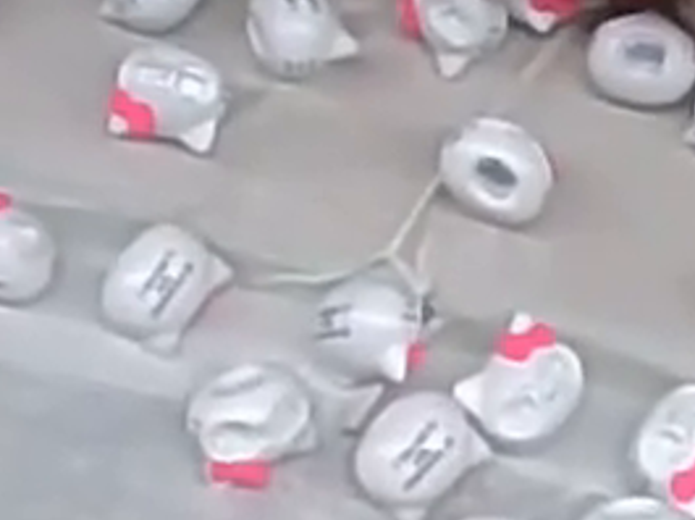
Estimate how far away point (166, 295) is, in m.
0.417
